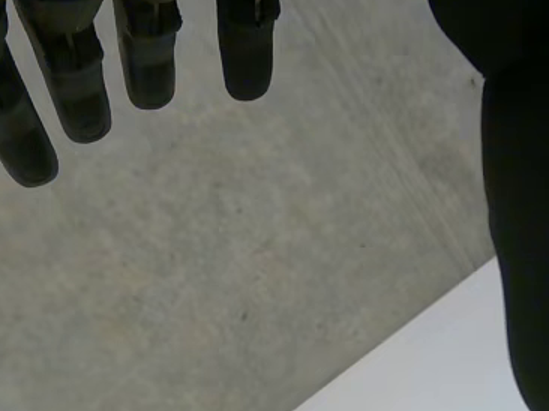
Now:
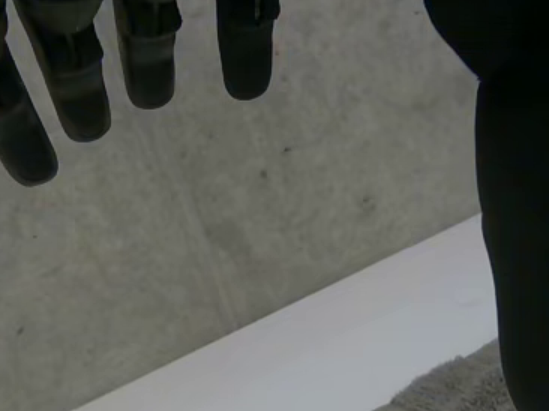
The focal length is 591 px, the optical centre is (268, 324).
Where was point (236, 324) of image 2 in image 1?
[472, 265]
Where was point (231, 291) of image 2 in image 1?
[460, 228]
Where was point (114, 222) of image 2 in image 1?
[319, 177]
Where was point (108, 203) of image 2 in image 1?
[309, 156]
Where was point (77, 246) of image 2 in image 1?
[285, 212]
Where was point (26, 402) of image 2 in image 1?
[264, 394]
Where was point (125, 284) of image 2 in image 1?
[343, 244]
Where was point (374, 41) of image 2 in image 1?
out of view
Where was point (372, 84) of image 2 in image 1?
out of view
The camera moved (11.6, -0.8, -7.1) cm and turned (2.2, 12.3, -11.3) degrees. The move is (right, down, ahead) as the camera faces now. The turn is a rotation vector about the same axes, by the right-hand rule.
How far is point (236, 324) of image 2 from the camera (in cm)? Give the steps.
Match in image 1: (472, 265)
Lens distortion: small
Corrected for the turn = (472, 265) rotated by (-2.2, -12.3, 11.3) degrees = (343, 317)
Shift in x = 343 − 236 = 107 px
Pixels from centre = 343 − 268 = 75 px
Depth = (focal length × move right − pixels from centre × move ahead) / shift = (591 × 11.6 − 75 × (-7.1)) / 107 = (6855.6 − (-532.5)) / 107 = 7388.1 / 107 = 69.0 cm
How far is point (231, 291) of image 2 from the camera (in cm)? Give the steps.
Match in image 1: (460, 228)
Lens distortion: small
Corrected for the turn = (460, 228) rotated by (-2.2, -12.3, 11.3) degrees = (339, 280)
Shift in x = 339 − 231 = 108 px
Pixels from centre = 339 − 268 = 71 px
Depth = (focal length × move right − pixels from centre × move ahead) / shift = (591 × 11.6 − 71 × (-7.1)) / 108 = (6855.6 − (-504.1)) / 108 = 7359.7 / 108 = 68.1 cm
